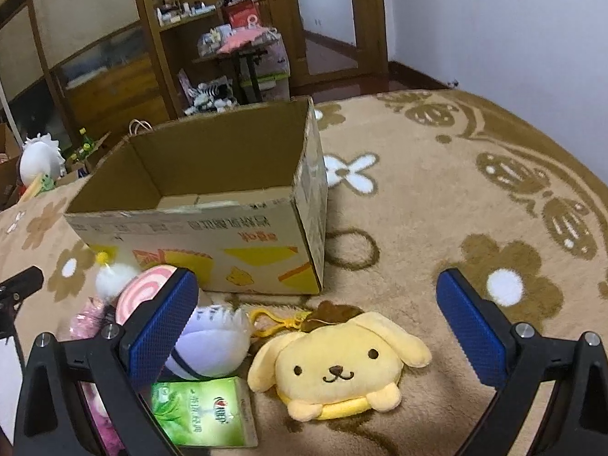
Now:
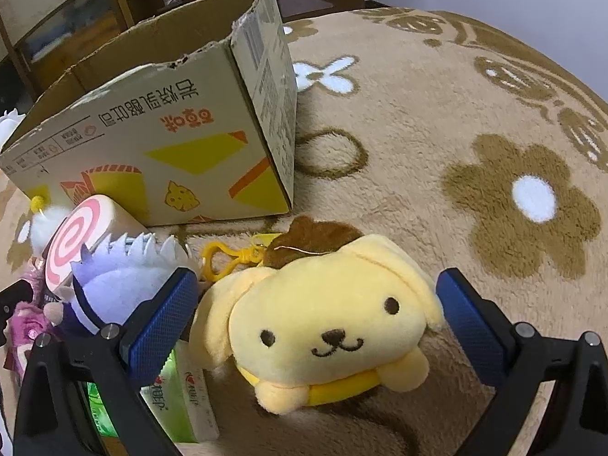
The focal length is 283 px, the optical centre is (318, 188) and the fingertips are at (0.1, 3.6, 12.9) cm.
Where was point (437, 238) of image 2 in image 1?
[424, 317]
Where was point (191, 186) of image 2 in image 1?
[250, 272]
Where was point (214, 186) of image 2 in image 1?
[267, 274]
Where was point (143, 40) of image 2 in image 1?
[200, 130]
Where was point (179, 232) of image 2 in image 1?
[232, 298]
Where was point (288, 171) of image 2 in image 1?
[320, 264]
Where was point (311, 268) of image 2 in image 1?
[328, 332]
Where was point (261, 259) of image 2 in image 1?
[300, 327]
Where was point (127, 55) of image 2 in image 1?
[186, 140]
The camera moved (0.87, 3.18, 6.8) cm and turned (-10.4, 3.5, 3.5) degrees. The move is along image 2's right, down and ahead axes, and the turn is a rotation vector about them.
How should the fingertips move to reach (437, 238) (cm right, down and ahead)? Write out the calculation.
Same point in image 1: (424, 317)
Lens distortion: too large to triangulate
Estimated depth ~ 14.8 cm
Right of the camera ~ 6.7 cm
Down from the camera ~ 2.8 cm
From the fingertips = (right, down, depth) - fingertips = (6.7, 2.8, 14.8) - (0.1, 3.6, 12.9) = (6.6, -0.8, 1.9) cm
Between the fingers? no
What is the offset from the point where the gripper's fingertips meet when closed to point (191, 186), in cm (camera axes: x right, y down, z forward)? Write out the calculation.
Same point in image 1: (250, 272)
Lens distortion: too large to triangulate
Estimated depth ~ 14.9 cm
Right of the camera ~ -7.2 cm
Down from the camera ~ -0.1 cm
From the fingertips = (right, down, depth) - fingertips = (-7.2, -0.1, 14.9) - (0.1, 3.6, 12.9) = (-7.3, -3.7, 2.0) cm
Between the fingers? no
